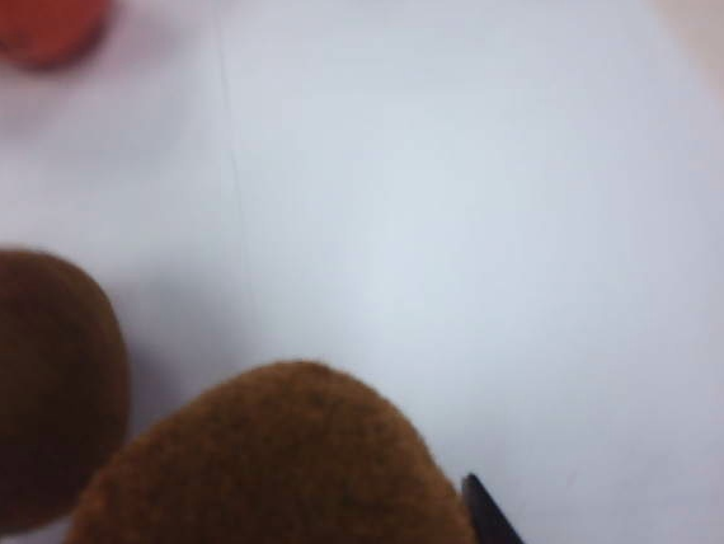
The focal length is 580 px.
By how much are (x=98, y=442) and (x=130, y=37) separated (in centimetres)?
17.6

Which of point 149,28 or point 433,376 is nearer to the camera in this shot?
point 433,376

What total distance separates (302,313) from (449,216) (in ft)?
0.189

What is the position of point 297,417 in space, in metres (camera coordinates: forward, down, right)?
(0.073, 0.018, -0.008)

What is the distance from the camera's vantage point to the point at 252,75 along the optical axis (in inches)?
8.86

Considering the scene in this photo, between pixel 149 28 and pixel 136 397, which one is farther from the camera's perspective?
pixel 149 28

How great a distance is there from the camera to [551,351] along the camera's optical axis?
0.553ft

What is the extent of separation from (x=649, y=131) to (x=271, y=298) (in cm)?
14.1

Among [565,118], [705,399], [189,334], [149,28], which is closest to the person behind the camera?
[705,399]

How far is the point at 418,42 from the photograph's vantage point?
0.741 feet

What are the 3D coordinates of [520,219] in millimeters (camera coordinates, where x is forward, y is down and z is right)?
(188, -17, 52)

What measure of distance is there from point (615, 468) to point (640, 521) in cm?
1.4

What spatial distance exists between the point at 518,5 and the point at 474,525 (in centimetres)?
20.9

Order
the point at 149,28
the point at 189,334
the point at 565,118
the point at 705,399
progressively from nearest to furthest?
the point at 705,399 → the point at 189,334 → the point at 565,118 → the point at 149,28

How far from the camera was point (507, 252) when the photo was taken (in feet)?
0.602

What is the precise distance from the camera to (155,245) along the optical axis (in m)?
0.196

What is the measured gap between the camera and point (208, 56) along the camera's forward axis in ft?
0.760

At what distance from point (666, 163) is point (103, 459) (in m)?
0.189

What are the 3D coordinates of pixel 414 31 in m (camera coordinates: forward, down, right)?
(0.228, -0.096, 0.021)

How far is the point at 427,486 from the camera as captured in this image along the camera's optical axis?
0.241 feet

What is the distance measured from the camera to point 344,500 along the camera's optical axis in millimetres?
67

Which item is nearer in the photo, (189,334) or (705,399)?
(705,399)

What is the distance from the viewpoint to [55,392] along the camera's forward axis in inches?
5.01
